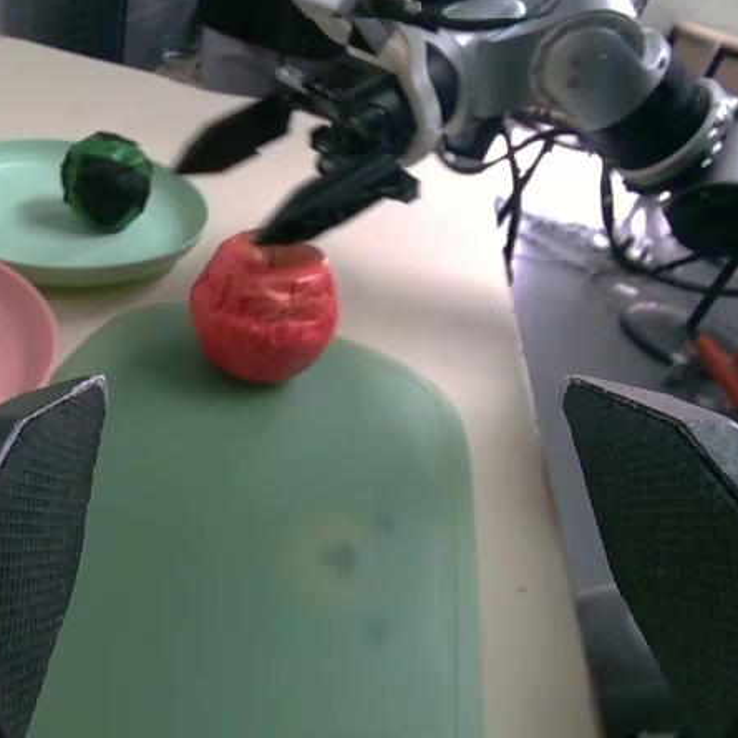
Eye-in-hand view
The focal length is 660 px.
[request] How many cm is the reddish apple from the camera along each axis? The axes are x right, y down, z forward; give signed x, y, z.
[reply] [-0.6, -1.6, 30.4]
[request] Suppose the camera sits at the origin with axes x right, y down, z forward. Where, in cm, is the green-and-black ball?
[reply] [-10.6, -10.4, 41.1]
